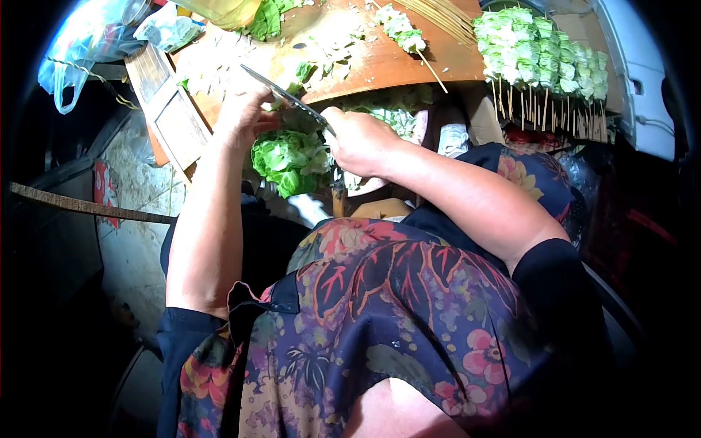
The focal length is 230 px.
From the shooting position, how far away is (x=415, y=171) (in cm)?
23.5

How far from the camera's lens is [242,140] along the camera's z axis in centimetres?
25.8

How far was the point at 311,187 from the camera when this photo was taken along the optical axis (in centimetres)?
47.8

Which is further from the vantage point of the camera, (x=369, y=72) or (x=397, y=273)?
(x=369, y=72)

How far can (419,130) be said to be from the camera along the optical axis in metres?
0.47

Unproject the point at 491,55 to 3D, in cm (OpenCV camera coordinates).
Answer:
(23.8, -26.8, 26.3)

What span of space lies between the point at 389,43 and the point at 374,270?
1.216 feet

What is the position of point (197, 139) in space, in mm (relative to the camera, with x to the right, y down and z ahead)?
(-296, -135, 338)

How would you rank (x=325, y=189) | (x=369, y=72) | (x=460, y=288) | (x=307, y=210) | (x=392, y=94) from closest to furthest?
(x=460, y=288), (x=369, y=72), (x=392, y=94), (x=325, y=189), (x=307, y=210)

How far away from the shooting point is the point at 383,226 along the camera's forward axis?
299mm

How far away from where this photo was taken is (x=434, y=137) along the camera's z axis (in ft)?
2.05

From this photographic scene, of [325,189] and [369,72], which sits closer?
[369,72]

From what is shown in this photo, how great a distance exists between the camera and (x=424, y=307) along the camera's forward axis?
0.15 metres

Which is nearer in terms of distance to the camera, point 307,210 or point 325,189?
point 325,189

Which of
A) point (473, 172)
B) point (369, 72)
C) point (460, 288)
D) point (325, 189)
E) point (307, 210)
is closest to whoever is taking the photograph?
point (460, 288)

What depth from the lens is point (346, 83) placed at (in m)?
0.34

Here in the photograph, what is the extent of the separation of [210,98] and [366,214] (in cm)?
43.1

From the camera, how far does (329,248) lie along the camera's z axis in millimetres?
270

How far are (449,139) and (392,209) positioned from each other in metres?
0.26

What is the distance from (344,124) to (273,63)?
0.21 meters

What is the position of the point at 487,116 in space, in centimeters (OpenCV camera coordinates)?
(31.7, -22.2, 42.9)

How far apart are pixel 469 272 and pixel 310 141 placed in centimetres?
39.3

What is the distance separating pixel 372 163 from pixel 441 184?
0.08 meters
